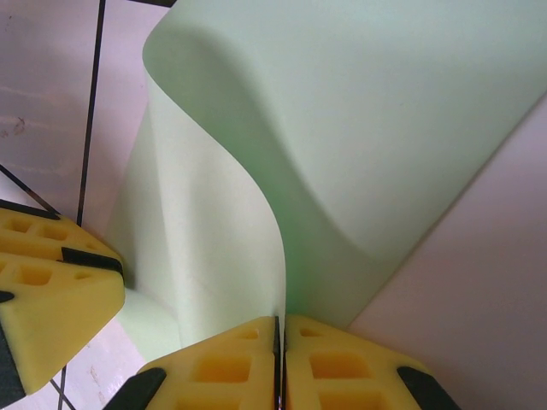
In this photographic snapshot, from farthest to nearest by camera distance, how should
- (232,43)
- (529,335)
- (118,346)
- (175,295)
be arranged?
(118,346)
(175,295)
(232,43)
(529,335)

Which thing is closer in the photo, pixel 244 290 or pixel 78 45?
pixel 244 290

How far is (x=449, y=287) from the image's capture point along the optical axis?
0.231 feet

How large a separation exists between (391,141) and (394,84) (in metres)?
0.01

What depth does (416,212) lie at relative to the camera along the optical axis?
7.2cm

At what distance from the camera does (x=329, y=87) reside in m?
0.08

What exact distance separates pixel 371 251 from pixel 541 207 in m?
0.03

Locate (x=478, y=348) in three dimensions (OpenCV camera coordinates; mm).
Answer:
(42, 29, 69)

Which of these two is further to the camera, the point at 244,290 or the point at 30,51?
the point at 30,51

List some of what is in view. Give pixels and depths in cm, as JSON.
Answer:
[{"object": "paper", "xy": [231, 213], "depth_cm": 10.0}]

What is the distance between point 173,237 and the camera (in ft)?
0.38

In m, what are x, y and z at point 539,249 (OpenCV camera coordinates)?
(0.049, 0.008, 0.061)

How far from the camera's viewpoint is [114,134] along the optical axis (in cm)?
12.9

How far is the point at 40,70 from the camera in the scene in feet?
0.51

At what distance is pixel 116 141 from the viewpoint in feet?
0.42

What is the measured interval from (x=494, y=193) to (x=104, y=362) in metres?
0.17

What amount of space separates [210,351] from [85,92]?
0.12 m

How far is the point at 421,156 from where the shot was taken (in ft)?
0.23
